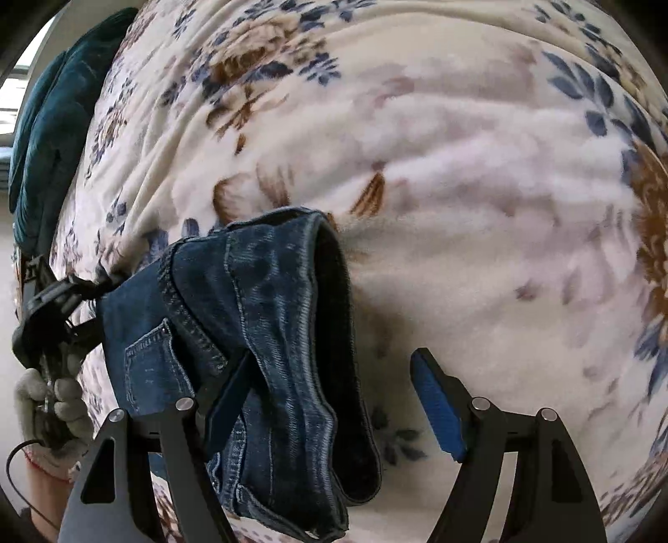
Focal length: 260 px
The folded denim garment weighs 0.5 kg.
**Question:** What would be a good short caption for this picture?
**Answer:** Grippers handling folded denim on a floral blanket

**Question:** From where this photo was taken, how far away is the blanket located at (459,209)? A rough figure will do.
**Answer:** The distance from the camera to the blanket located at (459,209) is 9 cm.

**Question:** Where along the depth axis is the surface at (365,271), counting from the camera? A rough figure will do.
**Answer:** The surface at (365,271) lies at roughly 10 cm from the camera.

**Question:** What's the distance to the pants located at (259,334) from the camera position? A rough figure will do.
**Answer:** The distance between the lens and the pants located at (259,334) is 9 cm.

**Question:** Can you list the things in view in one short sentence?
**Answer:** A folded piece of dark blue denim clothing lies on a cream floral blanket, with black grippers, a gloved hand and a dark teal cushion-like item around it.

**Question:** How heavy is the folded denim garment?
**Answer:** 0.5 kg

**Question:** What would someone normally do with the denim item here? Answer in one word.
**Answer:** Wear

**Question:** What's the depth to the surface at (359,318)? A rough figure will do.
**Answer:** The camera sees the surface at (359,318) at a depth of 11 cm.

